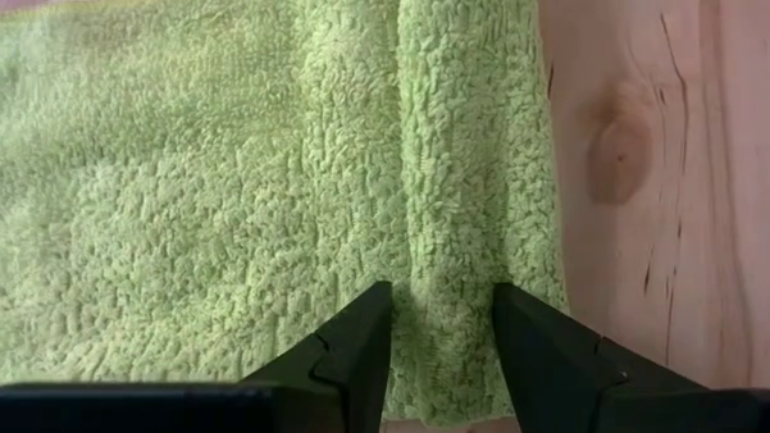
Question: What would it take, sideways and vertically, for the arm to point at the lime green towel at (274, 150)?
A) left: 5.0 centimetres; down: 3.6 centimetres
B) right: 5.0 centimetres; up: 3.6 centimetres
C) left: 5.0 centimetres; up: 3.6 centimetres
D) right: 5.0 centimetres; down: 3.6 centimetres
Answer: C) left: 5.0 centimetres; up: 3.6 centimetres

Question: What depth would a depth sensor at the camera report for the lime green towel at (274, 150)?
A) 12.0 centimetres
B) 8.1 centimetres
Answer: A) 12.0 centimetres

